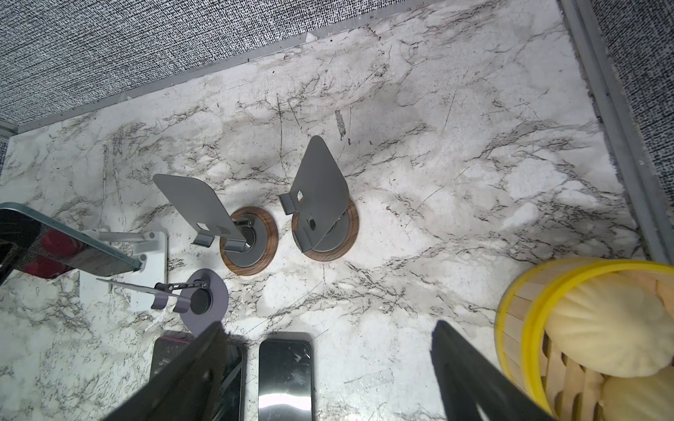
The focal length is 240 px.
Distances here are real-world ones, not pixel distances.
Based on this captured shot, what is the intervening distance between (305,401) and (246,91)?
0.438 meters

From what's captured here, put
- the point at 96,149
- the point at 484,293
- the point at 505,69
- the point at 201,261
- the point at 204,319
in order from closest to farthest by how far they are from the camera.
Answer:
1. the point at 484,293
2. the point at 505,69
3. the point at 204,319
4. the point at 201,261
5. the point at 96,149

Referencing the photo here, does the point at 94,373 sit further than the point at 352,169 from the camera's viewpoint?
Yes

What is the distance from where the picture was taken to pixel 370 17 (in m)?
0.372

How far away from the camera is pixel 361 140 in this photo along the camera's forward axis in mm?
336

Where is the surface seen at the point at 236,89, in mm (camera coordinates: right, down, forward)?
(-162, -189, 416)

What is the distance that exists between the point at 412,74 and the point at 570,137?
0.655 ft

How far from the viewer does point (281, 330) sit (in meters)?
0.314

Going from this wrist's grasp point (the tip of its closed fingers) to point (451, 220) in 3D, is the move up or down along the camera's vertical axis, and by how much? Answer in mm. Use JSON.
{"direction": "up", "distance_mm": 32}

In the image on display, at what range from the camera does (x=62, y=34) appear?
1.337ft

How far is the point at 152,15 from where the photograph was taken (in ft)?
1.270

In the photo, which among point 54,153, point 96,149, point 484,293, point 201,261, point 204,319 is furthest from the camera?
point 54,153

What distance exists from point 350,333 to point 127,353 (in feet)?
1.163

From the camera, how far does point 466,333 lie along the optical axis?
26.0cm

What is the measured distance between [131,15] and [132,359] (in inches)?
20.22

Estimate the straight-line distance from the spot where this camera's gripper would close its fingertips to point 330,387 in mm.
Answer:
246

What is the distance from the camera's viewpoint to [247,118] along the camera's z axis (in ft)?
1.305

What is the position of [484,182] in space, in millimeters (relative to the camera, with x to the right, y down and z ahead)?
(189, -25, 284)

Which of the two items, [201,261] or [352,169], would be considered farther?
[201,261]

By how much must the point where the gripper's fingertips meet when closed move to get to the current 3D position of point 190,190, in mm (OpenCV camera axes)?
(-135, -63, 135)

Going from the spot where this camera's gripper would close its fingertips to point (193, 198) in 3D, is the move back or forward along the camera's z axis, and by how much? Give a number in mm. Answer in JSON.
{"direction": "forward", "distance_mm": 143}

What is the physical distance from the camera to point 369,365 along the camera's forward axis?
279 millimetres

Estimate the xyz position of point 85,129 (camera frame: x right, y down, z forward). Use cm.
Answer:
(-52.5, -14.9, 50.8)

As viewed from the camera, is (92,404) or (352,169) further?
(92,404)

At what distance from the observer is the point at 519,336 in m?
0.210

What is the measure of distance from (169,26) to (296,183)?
381 millimetres

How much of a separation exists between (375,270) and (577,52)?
0.348m
